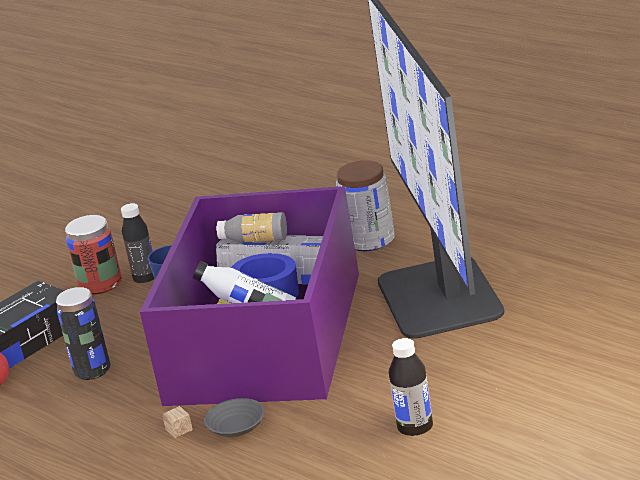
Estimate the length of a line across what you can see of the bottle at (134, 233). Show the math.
Actual size ≈ 14.5 cm
Edges: (128, 204), (146, 281)
Size in pixels = √((146 − 128)² + (281 − 204)²) = 79 px
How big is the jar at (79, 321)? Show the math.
Actual size ≈ 15.1 cm
Edges: (71, 288), (95, 378)
Size in pixels = √((95 − 71)² + (378 − 288)²) = 93 px
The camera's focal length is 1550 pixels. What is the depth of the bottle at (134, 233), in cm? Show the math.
Depth = focal length × actual size ÷ size in pixels = 1550 × 14.5 ÷ 79 = 284.5 cm
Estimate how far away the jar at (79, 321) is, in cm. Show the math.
Depth = focal length × actual size ÷ size in pixels = 1550 × 15.1 ÷ 93 = 251.7 cm
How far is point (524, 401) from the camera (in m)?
2.256
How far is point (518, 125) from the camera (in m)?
3.114
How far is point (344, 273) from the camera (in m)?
2.540
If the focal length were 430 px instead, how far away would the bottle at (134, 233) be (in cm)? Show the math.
Depth = focal length × actual size ÷ size in pixels = 430 × 14.5 ÷ 79 = 78.9 cm
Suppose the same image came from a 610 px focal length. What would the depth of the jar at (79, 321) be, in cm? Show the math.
Depth = focal length × actual size ÷ size in pixels = 610 × 15.1 ÷ 93 = 99.0 cm
